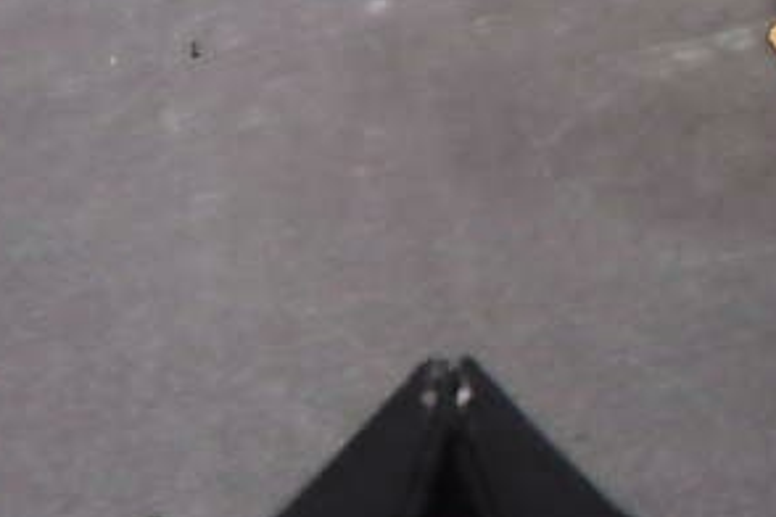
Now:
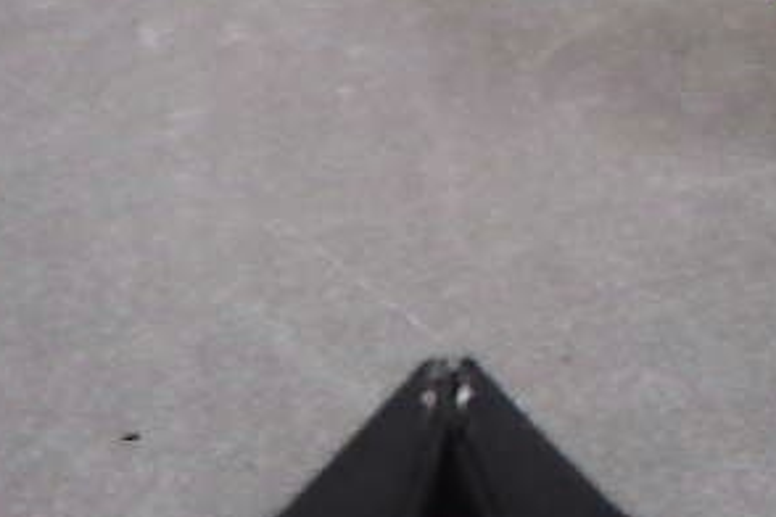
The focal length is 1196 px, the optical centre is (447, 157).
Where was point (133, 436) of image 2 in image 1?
out of view
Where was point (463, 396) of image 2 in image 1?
on the gripper
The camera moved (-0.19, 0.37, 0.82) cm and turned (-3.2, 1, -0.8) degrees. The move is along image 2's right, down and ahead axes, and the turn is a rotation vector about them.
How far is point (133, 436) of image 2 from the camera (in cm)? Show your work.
Match in image 1: out of view, so can't triangulate
Estimated depth ~ 27.5 cm
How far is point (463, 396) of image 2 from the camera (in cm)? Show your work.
Match in image 1: it moves with the camera, so can't triangulate
Estimated depth ~ 11.8 cm
